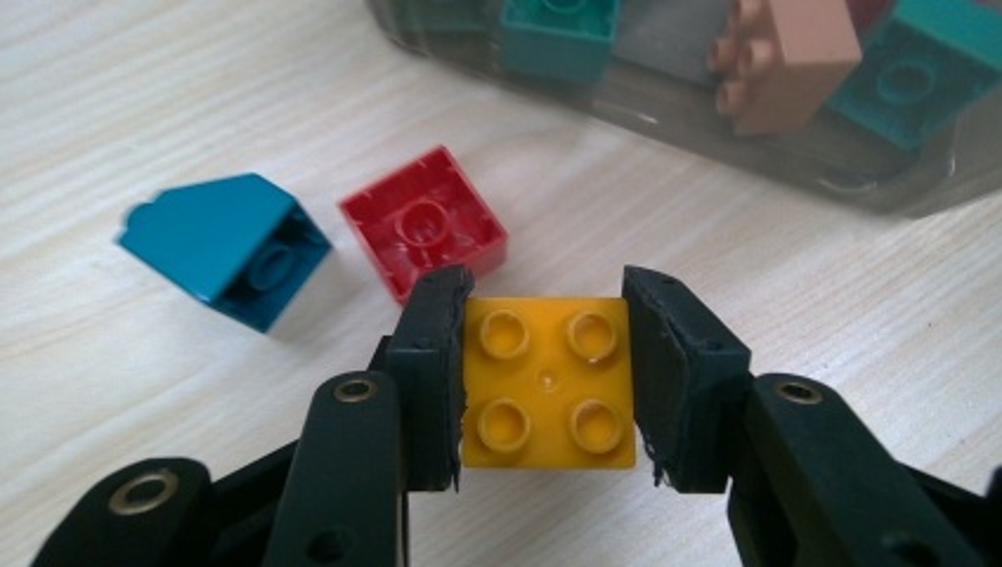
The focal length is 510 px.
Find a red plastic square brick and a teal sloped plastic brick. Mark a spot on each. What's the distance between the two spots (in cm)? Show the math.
Red plastic square brick: at (421, 230), depth ≈ 13.7 cm
Teal sloped plastic brick: at (223, 249), depth ≈ 11.7 cm
Offset in the image plane ≈ 4.3 cm
Depth offset = 13.7 − 11.7 = 2.0 cm
Total distance = √(offset in the image plane² + depth offset²) = √(4.3² + 2.0²) = 4.7 cm
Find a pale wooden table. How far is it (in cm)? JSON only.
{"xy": [145, 107], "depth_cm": 16.6}
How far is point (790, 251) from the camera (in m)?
0.152
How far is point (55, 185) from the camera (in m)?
0.157
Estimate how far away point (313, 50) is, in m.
0.173
